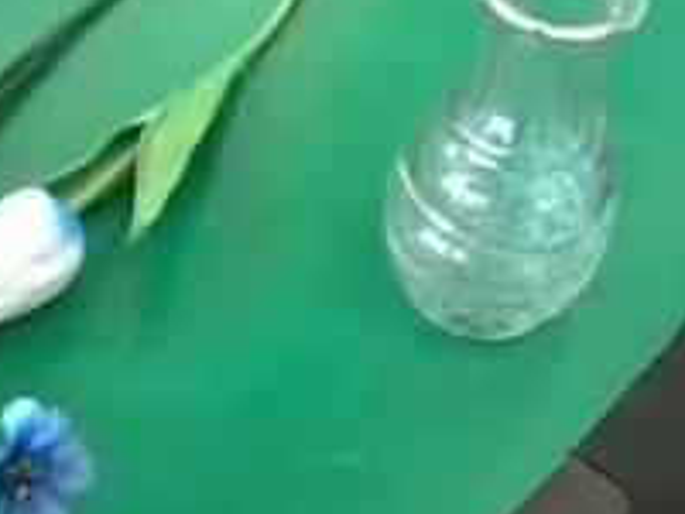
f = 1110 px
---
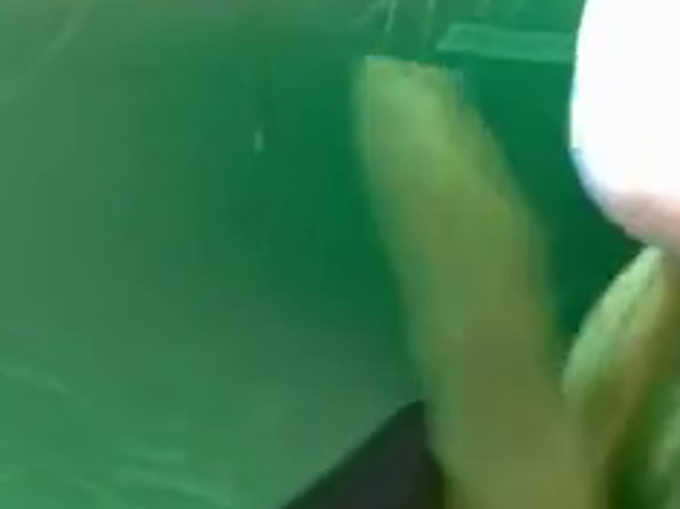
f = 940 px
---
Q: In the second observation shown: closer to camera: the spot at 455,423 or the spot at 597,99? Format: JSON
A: {"estimate": "spot at 597,99"}
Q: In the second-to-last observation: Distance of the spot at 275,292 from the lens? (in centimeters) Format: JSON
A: {"estimate_cm": 39.2}
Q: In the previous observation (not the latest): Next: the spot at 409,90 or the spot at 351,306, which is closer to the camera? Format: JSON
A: {"estimate": "spot at 351,306"}
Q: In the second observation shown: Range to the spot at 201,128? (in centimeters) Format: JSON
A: {"estimate_cm": 10.4}
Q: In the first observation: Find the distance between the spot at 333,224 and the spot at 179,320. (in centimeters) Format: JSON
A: {"estimate_cm": 6.4}
